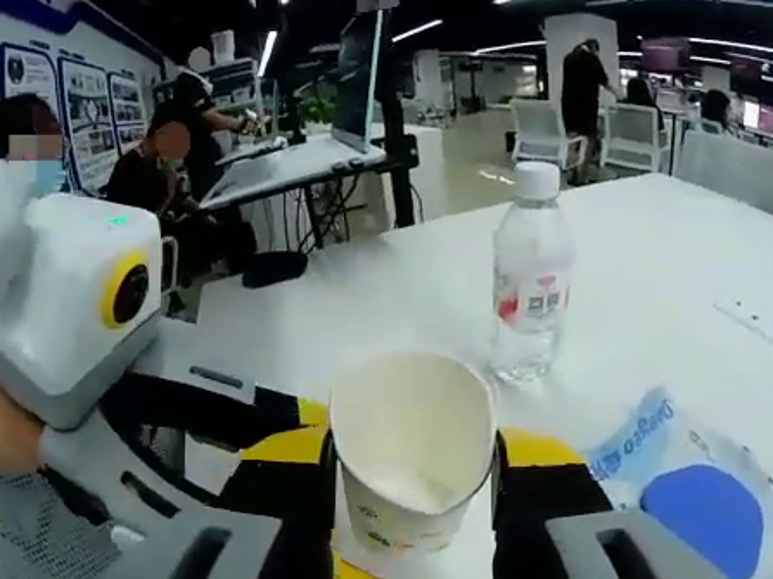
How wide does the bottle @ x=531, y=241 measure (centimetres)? 5.4 centimetres.
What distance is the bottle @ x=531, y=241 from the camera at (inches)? 9.1 inches.
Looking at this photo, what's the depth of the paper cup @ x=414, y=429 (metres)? 0.104 metres.
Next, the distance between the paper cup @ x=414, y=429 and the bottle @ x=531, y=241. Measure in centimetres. 16.5 centimetres.
